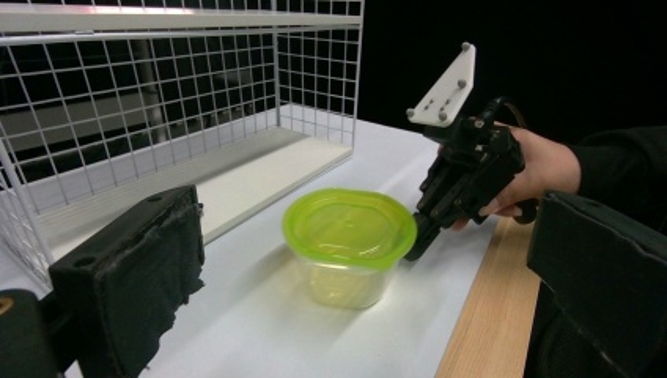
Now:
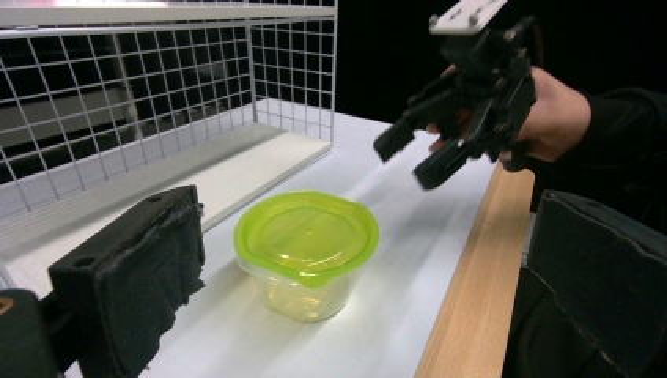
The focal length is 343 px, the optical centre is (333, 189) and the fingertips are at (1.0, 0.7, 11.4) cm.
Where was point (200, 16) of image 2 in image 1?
[231, 23]
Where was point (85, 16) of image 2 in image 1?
[127, 22]
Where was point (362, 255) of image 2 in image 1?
[399, 249]
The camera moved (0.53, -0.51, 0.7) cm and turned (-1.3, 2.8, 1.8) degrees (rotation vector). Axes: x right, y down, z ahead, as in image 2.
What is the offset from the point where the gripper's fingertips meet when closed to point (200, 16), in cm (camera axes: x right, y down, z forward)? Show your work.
Match in image 1: (231, 23)
Lens distortion: small
With the camera's turn undone = (231, 23) rotated by (1.3, -2.8, -1.8) degrees = (206, 14)
Shift in x = 206 - 200 = 6 px, too small to triangulate
Depth ≈ 27.3 cm
Right of the camera ≈ -10.7 cm
Down from the camera ≈ -13.9 cm
From the fingertips = (right, down, depth) - fingertips = (-10.7, -13.9, 27.3) - (1.0, 0.7, 11.4) = (-11.7, -14.6, 15.9) cm
Between the fingers? no
